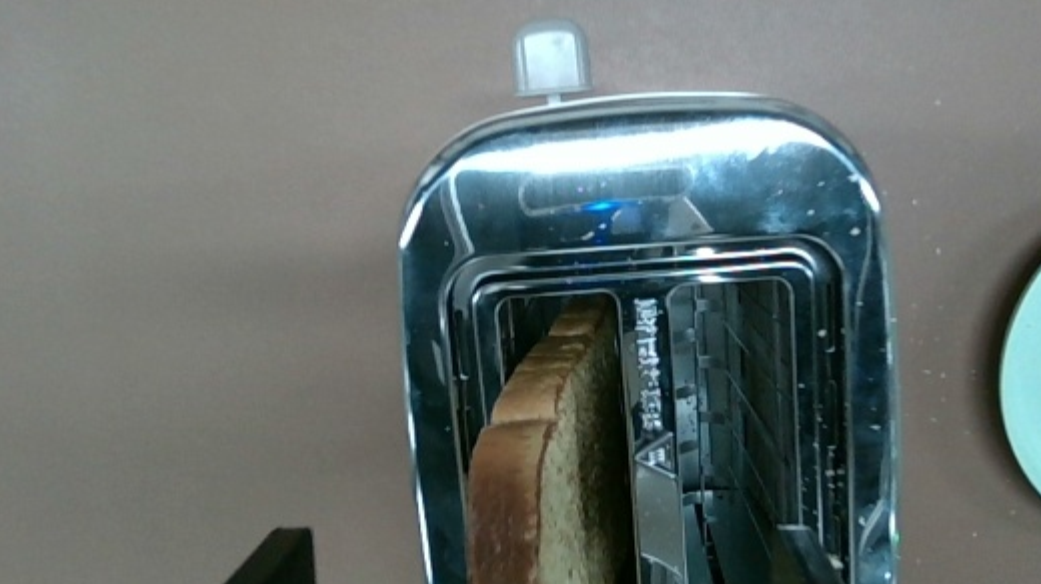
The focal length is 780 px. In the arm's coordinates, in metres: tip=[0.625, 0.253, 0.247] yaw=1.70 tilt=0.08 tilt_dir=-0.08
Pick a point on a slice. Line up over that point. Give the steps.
Slice: at (551, 517)
Going straight down, the gripper lands at: (561, 441)
Error right in the picture ~ -0.002 m
Error up in the picture ~ -0.019 m
Picture right, in the arm's axes = (cos(yaw), sin(yaw)) = (cos(1.70), sin(1.70)) = (-0.129, 0.992)
Picture up, in the arm's axes = (-sin(yaw), cos(yaw)) = (-0.992, -0.129)
Move = error right * picture right + error up * picture up = -0.002 * (-0.129, 0.992) + (-0.019) * (-0.992, -0.129) = (0.019, 0.000) m
New position = tip + move = (0.625, 0.253) + (0.019, 0.000) = (0.644, 0.253) m
Distance to move = sqrt(0.019**2 + 0.000**2) = 0.019 m
Lined up before moving (within 0.02 m)? 0.019 < 0.02, so yes
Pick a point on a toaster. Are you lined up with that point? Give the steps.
Toaster: at (719, 213)
Going straight down, the gripper lands at: (561, 441)
Error right in the picture ~ 0.046 m
Error up in the picture ~ 0.062 m
Picture right, in the arm's axes = (cos(yaw), sin(yaw)) = (cos(1.70), sin(1.70)) = (-0.129, 0.992)
Picture up, in the arm's axes = (-sin(yaw), cos(yaw)) = (-0.992, -0.129)
Move = error right * picture right + error up * picture up = 0.046 * (-0.129, 0.992) + 0.062 * (-0.992, -0.129) = (-0.067, 0.038) m
New position = tip + move = (0.625, 0.253) + (-0.067, 0.038) = (0.558, 0.291) m
Distance to move = sqrt((-0.067)**2 + 0.038**2) = 0.077 m
Lined up (within 0.02 m)? 0.077 >= 0.02, so no
